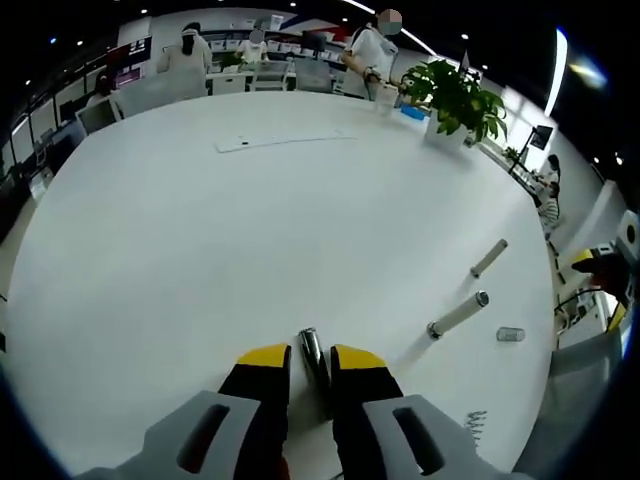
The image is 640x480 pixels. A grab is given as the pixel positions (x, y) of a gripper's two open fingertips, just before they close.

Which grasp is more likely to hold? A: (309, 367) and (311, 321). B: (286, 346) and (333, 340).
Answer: B

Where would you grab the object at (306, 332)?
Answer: [[281, 359], [339, 338]]

